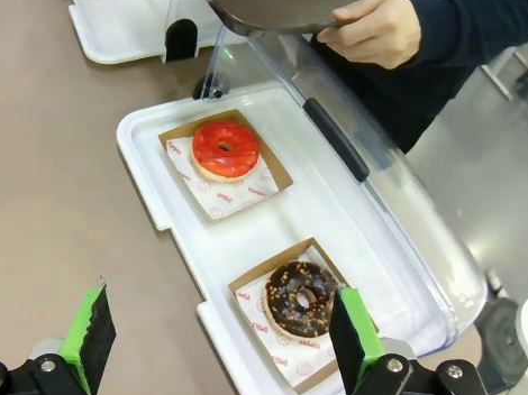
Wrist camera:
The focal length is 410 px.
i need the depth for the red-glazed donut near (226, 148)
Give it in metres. It's about 0.531 metres away.
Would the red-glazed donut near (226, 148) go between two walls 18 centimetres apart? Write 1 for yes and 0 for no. 1
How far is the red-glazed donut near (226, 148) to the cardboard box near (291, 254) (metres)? Estimated: 0.162 metres.
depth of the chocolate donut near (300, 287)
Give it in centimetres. Somewhere near 44.2 centimetres.
